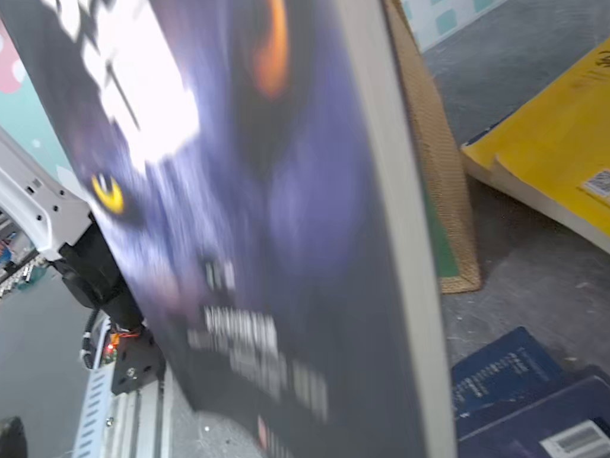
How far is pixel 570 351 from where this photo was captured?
0.30 metres

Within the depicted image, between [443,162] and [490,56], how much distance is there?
0.30 meters

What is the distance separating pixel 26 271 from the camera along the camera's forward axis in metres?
0.71

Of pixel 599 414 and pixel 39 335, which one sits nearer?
pixel 599 414

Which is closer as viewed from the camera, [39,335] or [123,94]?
[123,94]

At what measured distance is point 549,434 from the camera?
23.8 cm

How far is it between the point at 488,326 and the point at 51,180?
396 mm

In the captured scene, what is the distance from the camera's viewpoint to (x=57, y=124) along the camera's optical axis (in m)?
0.16

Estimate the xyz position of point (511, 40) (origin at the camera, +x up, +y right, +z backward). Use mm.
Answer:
(216, 241, -565)

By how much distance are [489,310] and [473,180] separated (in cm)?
13.7

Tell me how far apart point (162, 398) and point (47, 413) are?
7.22 inches

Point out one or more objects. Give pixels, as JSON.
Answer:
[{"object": "cover", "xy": [229, 154]}]

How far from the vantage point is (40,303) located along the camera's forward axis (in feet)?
2.06

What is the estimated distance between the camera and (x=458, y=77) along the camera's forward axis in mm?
560

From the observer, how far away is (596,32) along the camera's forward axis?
0.51 m

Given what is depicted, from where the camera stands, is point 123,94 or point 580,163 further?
point 580,163

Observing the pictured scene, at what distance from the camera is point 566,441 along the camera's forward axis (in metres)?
0.23

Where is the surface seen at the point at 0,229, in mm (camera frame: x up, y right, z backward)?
(-3, -795, -886)
